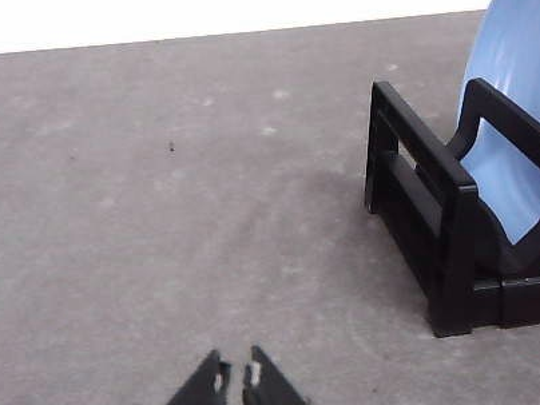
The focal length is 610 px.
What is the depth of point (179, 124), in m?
0.50
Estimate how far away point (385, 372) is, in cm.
26.6
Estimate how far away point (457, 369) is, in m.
0.26
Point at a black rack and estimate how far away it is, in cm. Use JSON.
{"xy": [480, 280], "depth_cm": 27.3}
